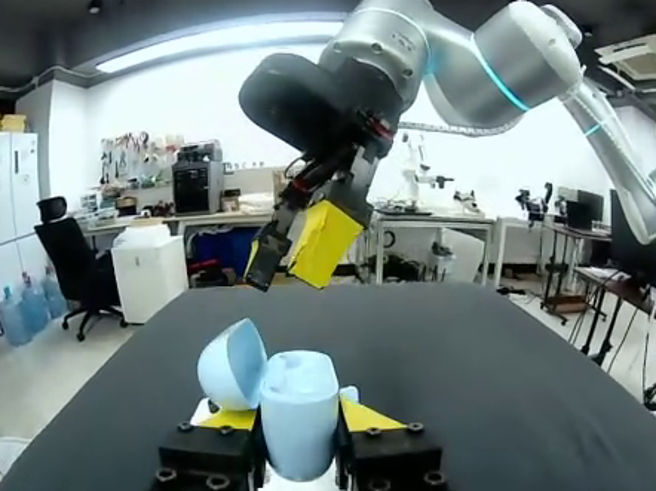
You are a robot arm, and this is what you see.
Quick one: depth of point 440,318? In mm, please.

~495 mm

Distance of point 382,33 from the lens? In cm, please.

~22.7 cm

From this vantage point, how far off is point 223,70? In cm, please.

~277.2 cm

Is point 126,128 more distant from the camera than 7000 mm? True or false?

false

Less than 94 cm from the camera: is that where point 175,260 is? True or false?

false

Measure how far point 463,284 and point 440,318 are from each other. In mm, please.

~210 mm

